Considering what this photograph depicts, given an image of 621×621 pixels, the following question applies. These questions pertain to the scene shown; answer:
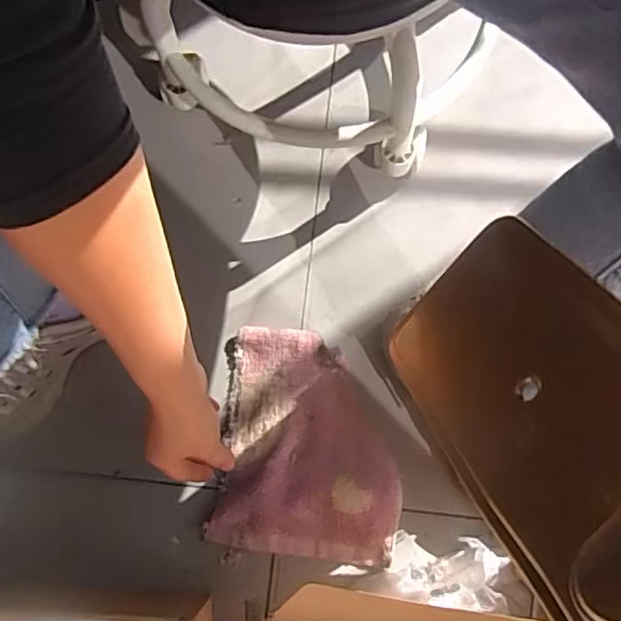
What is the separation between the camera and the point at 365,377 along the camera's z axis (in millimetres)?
595

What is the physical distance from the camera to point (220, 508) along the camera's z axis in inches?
21.58

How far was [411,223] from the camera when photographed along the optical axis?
638 millimetres

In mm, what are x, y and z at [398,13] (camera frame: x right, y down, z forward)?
(66, -216, 475)

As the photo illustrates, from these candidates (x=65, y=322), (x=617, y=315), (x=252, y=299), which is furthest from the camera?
(x=252, y=299)

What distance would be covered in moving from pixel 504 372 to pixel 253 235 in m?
0.46

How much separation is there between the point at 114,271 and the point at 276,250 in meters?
0.33

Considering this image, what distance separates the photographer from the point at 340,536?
0.53 metres

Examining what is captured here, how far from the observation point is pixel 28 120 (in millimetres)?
267

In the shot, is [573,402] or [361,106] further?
[361,106]

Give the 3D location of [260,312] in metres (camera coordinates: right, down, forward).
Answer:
(-0.050, 0.004, 0.614)

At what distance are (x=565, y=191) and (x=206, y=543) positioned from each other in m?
0.43

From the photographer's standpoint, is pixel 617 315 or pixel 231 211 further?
pixel 231 211

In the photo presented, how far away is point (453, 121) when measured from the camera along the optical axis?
0.66m

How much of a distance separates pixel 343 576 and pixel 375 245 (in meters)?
0.33

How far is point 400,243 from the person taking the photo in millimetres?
635

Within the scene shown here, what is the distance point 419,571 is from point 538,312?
387 millimetres

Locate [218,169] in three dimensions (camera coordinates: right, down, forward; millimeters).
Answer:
(-96, -146, 664)

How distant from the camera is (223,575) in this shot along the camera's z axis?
0.54 m

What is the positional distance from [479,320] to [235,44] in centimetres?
55.0

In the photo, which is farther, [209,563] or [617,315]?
[209,563]

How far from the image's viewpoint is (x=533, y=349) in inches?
8.41

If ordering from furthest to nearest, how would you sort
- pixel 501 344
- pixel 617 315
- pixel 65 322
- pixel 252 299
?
pixel 252 299 → pixel 65 322 → pixel 501 344 → pixel 617 315
